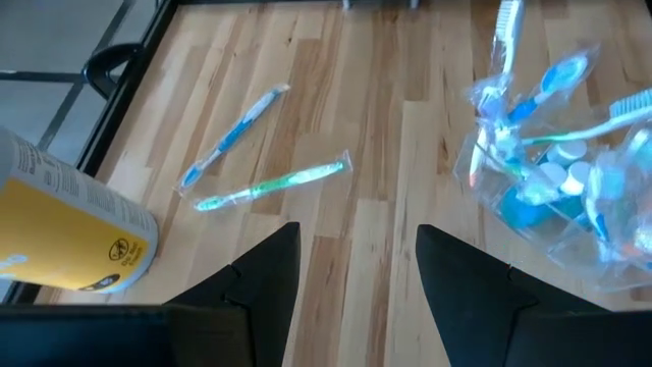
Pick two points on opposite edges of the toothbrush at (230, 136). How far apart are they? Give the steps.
Actual size: about 20.1 cm
Edge pixels: (179, 188), (283, 84)
Apparent size = sqrt((283 - 179)^2 + (188 - 84)^2) = 147 px
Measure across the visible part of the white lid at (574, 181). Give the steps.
Actual size: about 2.9 cm
Edge pixels: (569, 194), (583, 161)
Apparent size = sqrt((583 - 569)^2 + (194 - 161)^2) = 36 px
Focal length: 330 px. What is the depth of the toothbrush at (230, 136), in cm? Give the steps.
Depth = focal length * actual size / apparent size = 330 * 20.1 / 147 = 45.1 cm
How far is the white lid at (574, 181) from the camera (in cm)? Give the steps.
Depth = focal length * actual size / apparent size = 330 * 2.9 / 36 = 26.6 cm
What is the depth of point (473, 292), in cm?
7.1
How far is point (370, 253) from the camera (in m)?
0.357
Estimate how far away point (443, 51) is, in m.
0.461
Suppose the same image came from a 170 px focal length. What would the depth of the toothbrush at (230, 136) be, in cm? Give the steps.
Depth = focal length * actual size / apparent size = 170 * 20.1 / 147 = 23.2 cm
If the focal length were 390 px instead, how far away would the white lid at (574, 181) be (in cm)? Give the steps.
Depth = focal length * actual size / apparent size = 390 * 2.9 / 36 = 31.4 cm
